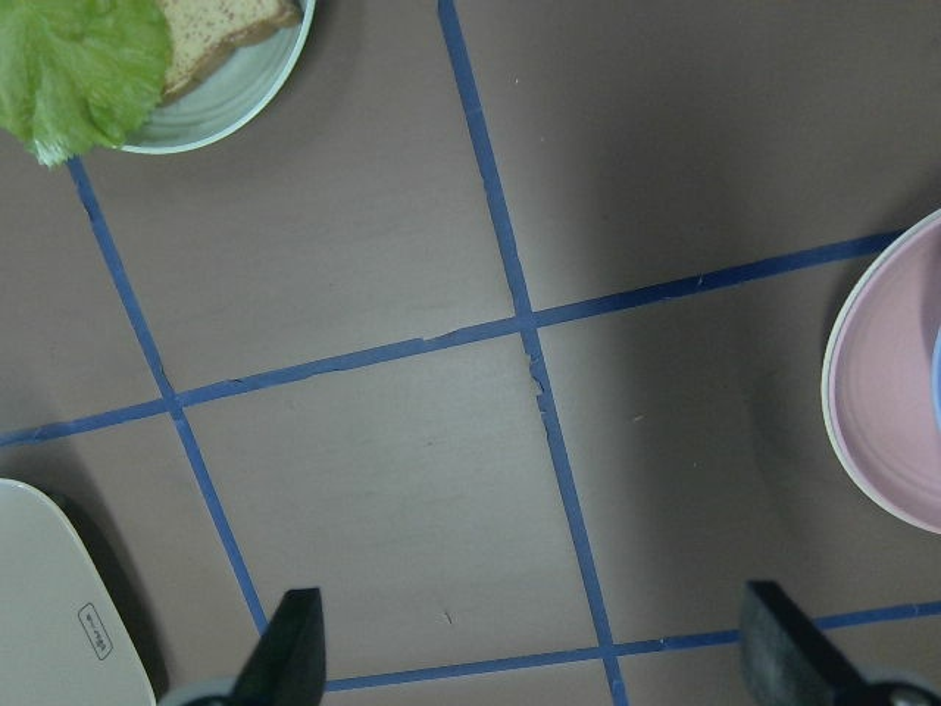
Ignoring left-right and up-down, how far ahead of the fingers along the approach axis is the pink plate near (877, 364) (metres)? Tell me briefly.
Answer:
The pink plate is 0.221 metres ahead.
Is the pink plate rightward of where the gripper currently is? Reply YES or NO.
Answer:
YES
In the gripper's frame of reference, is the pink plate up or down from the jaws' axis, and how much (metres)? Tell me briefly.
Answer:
Go 0.028 metres up.
